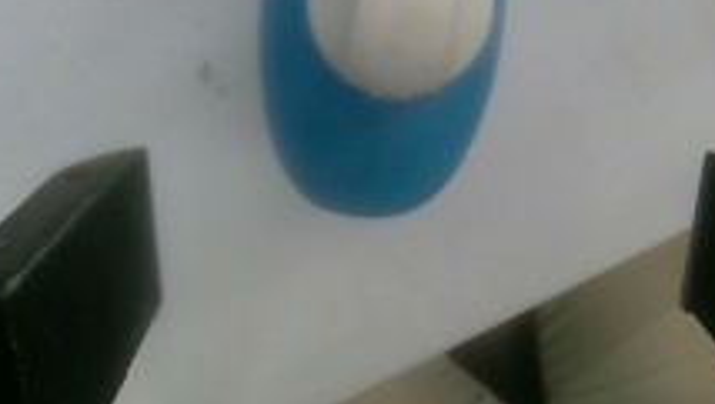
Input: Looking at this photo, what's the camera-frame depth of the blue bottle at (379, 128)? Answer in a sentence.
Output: From where the picture was taken, the blue bottle at (379, 128) is about 14.3 centimetres away.
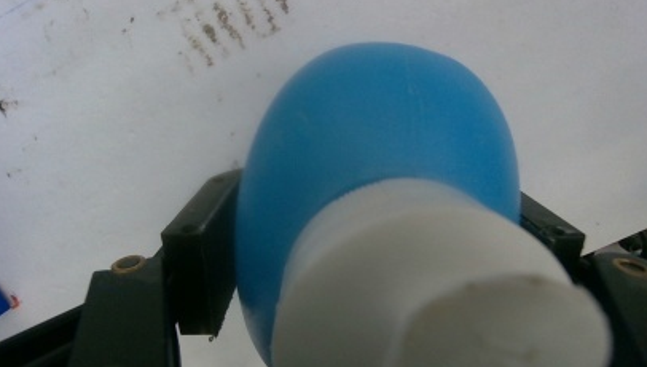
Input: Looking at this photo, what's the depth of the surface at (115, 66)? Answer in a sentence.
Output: From where the picture was taken, the surface at (115, 66) is about 20.1 centimetres away.
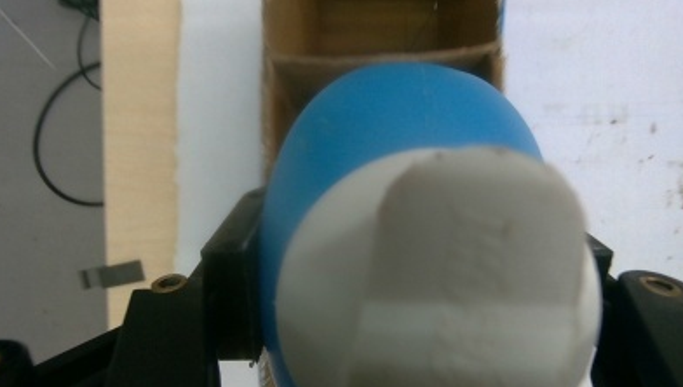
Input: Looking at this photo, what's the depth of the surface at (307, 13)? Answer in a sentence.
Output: From where the picture was taken, the surface at (307, 13) is about 25.6 centimetres away.
